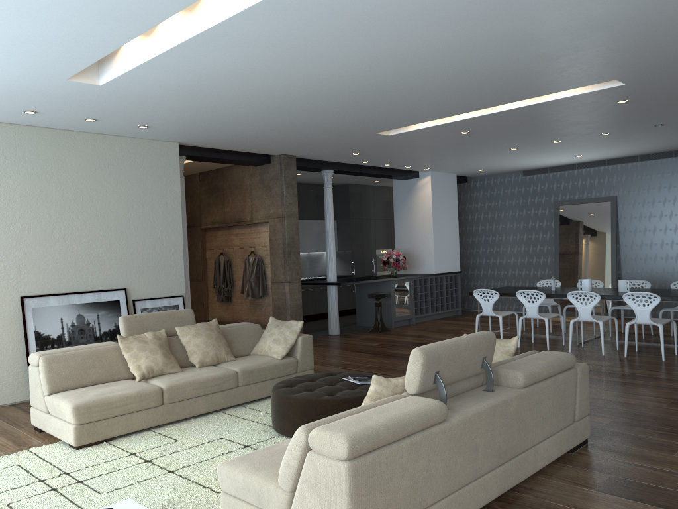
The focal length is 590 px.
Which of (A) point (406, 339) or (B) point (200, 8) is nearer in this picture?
(B) point (200, 8)

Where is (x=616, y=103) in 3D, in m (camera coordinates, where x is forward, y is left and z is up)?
(6.50, -3.07, 1.67)

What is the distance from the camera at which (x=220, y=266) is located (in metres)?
10.4

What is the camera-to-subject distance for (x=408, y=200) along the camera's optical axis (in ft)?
40.0

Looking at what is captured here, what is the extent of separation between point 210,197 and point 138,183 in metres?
3.10

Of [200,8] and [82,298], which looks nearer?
[200,8]

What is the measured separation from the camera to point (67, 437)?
4.64 m

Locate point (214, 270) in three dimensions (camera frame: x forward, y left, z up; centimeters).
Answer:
(1045, 221, -28)

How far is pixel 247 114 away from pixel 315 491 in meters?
4.61

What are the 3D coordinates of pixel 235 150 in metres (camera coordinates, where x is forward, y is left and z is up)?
(8.49, 1.50, 1.51)

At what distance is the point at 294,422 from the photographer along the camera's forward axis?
4570 mm

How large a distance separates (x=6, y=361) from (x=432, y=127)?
5.59 meters

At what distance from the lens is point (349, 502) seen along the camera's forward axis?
2488 millimetres

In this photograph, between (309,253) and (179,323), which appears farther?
(309,253)

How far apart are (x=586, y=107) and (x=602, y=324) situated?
277cm

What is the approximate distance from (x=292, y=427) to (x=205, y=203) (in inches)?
263

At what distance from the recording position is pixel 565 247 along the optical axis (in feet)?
38.2

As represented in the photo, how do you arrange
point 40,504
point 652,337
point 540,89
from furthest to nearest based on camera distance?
1. point 652,337
2. point 540,89
3. point 40,504

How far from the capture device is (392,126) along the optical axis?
732 centimetres

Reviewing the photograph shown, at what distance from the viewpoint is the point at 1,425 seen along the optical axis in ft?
17.8

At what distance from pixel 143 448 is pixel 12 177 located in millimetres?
3515

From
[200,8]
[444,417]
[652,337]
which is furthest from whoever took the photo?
[652,337]

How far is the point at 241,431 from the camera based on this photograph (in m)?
4.89
